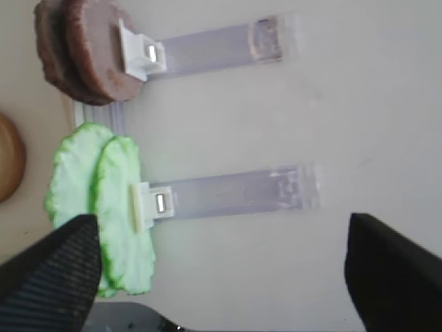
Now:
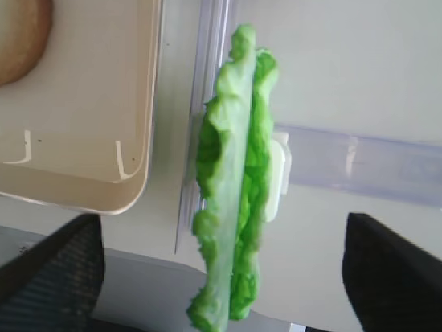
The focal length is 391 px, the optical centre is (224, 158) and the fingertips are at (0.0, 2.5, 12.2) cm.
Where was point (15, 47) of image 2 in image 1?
[4, 175]
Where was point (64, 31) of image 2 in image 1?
[33, 161]
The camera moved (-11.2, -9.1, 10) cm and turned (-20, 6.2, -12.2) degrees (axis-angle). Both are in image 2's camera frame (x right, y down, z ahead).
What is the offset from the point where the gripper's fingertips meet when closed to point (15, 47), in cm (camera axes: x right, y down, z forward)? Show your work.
Same point in image 1: (4, 175)
Lens distortion: small
Corrected for the turn = (4, 175) rotated by (20, -6.2, 12.2) degrees = (-57, -29)
Disparity in y = -29 − 47 = -76 px
Pixels from centre = -29 − 158 = -187 px
Depth = (focal length × move down − pixels from centre × move ahead) / disparity = (391 × (-9.1) − (-187) × 10) / (-76) = (-3558.1 − (-1870)) / (-76) = -1688.1 / (-76) = 22.2 cm
Right of the camera ≈ -11.7 cm
Down from the camera ≈ -6.3 cm
Offset = (right, down, depth) − fingertips = (-11.7, -6.3, 22.2) − (0.0, 2.5, 12.2) = (-11.7, -8.8, 10.0) cm
Between the fingers? no
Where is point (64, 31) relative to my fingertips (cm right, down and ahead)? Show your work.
Same point in image 1: (33, 161)
Lens distortion: small
Corrected for the turn = (33, 161) rotated by (20, -6.2, 12.2) degrees = (-22, -38)
Disparity in x = -22 − 64 = -86 px
Pixels from centre = -22 − 224 = -246 px
Depth = (focal length × move right − pixels from centre × move ahead) / disparity = (391 × (-11.2) − (-246) × 10) / (-86) = (-4379.2 − (-2460)) / (-86) = -1919.2 / (-86) = 22.3 cm
Right of the camera = (x − centre x) × depth / focal length = (64 − 224) × 22.3 / 391 = -9.1 cm
Down from the camera = (y − centre y) × depth / focal length = (31 − 158) × 22.3 / 391 = -7.2 cm
Offset = (right, down, depth) − fingertips = (-9.1, -7.2, 22.3) − (0.0, 2.5, 12.2) = (-9.1, -9.7, 10.1) cm
Between the fingers? no
